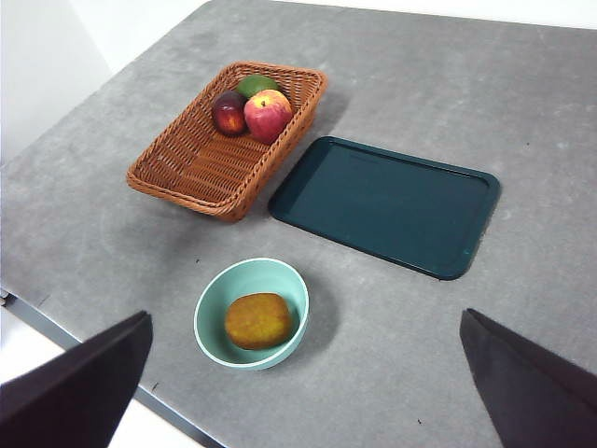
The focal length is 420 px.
3D distance between the dark maroon fruit @ (229, 113) and the teal-green bowl @ (210, 327) ... 33cm
depth to the orange-yellow fruit ... 43cm
est. length of the flat dark teal rectangular plate ... 27cm
the dark maroon fruit @ (229, 113)_width ... 5cm
nearer the camera, the teal-green bowl or the grey desk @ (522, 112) ... the teal-green bowl
